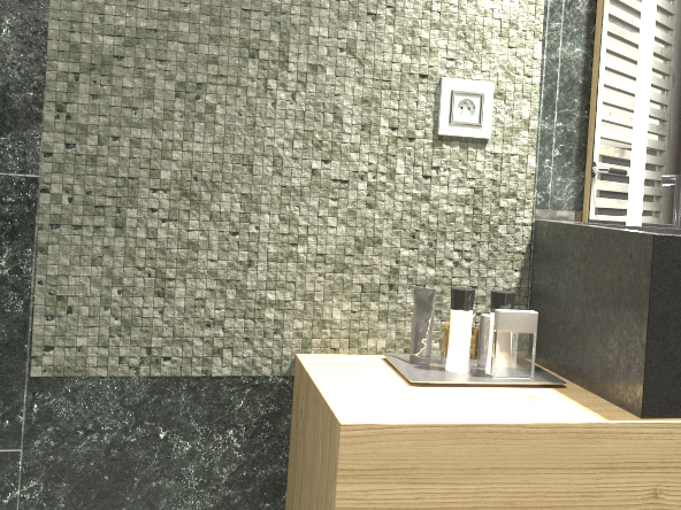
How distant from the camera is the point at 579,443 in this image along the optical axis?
1663mm

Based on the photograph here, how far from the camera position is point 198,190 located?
2.17 metres

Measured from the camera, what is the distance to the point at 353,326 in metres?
2.24

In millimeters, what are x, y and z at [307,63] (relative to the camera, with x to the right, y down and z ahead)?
(-68, -413, 2189)

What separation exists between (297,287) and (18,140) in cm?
62

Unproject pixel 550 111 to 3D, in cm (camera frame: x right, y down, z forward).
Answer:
(48, -33, 228)

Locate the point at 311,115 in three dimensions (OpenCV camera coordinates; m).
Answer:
(-0.06, -0.30, 2.19)

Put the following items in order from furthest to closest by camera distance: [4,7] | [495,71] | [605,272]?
[495,71]
[4,7]
[605,272]

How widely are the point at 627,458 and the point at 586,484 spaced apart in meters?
0.08

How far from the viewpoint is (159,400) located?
2.20 meters

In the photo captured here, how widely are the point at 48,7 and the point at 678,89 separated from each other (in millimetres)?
1379

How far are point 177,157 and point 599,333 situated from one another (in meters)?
0.94

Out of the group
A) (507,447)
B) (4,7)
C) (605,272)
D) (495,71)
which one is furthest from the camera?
(495,71)

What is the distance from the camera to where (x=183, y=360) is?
7.21 feet

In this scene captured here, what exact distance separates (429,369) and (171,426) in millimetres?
554

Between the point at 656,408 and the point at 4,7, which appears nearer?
the point at 656,408

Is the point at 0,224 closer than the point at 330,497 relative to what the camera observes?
No

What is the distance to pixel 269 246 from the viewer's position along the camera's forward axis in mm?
2204

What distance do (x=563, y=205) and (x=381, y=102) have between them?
487 mm

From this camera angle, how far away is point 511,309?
2047 millimetres

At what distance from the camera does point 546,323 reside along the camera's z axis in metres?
2.18

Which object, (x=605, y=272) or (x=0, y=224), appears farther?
(x=0, y=224)

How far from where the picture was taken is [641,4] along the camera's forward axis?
2243 millimetres
